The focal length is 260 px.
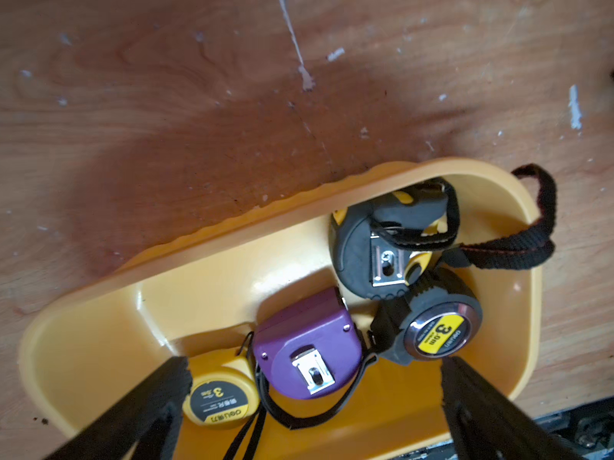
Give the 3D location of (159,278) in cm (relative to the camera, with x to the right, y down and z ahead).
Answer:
(-10.1, 3.1, 17.8)

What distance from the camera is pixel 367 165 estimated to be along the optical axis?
0.538 feet

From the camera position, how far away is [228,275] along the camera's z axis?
182mm

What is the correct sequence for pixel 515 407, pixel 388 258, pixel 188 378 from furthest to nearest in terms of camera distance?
1. pixel 388 258
2. pixel 188 378
3. pixel 515 407

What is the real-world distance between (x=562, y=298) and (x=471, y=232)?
154mm

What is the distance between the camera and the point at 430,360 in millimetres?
179

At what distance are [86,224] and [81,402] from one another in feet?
0.305

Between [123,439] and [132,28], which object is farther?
[132,28]

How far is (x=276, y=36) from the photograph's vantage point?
135 millimetres

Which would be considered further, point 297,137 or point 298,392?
point 298,392

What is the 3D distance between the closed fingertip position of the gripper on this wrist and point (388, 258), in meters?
0.078

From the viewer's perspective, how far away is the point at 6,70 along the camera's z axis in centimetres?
13.0

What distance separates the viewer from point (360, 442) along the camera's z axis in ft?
0.553

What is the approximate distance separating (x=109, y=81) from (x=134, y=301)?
12.9 cm

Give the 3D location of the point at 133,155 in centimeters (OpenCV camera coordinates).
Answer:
(-10.1, -4.1, 15.0)

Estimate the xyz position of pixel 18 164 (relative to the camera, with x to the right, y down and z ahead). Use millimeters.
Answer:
(-163, -35, 146)

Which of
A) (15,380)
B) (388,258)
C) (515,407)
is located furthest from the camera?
(15,380)

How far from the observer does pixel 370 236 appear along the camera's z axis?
14.3 centimetres

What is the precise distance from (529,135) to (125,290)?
28.4cm

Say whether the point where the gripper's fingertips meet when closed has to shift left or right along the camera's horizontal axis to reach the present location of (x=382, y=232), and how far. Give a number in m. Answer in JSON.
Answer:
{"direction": "right", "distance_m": 0.040}

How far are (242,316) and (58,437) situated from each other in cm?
19.6

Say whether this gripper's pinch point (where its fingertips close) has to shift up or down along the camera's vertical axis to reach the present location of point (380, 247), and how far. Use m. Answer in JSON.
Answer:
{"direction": "up", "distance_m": 0.039}

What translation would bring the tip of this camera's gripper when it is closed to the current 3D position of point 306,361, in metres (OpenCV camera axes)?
(-0.001, 0.034, 0.078)

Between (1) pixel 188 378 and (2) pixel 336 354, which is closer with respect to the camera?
(1) pixel 188 378

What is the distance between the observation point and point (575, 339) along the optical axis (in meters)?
0.241

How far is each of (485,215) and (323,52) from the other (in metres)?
0.119

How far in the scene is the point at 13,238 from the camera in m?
0.161
